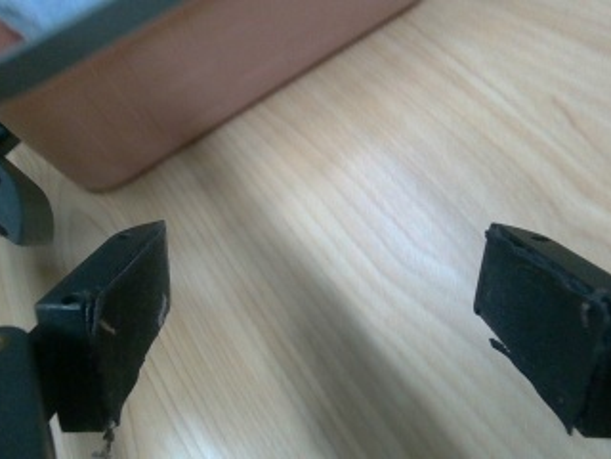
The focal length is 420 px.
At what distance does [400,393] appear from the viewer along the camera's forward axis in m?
0.148

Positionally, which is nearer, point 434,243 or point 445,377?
point 445,377

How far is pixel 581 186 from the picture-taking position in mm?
175

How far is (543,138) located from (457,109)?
0.040m

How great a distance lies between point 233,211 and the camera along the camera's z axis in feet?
0.657

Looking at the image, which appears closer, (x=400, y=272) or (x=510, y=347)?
(x=510, y=347)

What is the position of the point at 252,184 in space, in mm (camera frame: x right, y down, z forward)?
(-26, -22, 206)

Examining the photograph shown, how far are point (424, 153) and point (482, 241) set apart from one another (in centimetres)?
5.0

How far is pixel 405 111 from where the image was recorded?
212mm

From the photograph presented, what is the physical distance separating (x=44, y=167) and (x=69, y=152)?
6.9cm

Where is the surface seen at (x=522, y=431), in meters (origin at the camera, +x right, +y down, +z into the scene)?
(0.069, 0.065, 0.136)

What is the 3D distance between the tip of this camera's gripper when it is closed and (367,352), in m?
0.062

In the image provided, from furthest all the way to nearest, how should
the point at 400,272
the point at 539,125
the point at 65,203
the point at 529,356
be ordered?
1. the point at 65,203
2. the point at 539,125
3. the point at 400,272
4. the point at 529,356

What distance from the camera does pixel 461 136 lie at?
198 mm

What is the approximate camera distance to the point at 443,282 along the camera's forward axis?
16.5 cm

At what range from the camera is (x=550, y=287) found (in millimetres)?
76

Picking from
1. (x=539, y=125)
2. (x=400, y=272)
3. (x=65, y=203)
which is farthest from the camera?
(x=65, y=203)

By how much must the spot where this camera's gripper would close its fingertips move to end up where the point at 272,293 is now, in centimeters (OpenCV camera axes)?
(-1.7, 2.1, 6.2)

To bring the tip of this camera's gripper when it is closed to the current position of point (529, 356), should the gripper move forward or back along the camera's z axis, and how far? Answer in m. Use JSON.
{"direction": "back", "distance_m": 0.031}

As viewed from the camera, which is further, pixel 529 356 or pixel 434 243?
pixel 434 243

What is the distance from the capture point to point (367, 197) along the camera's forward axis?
0.191 meters

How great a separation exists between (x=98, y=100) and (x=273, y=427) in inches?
6.01

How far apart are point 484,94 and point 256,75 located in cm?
11.5

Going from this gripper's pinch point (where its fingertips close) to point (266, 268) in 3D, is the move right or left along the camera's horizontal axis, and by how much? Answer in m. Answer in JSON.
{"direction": "left", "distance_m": 0.020}

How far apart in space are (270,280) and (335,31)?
0.143m

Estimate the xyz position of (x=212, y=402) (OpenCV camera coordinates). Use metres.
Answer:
(-0.036, 0.066, 0.157)

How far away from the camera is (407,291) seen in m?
0.165
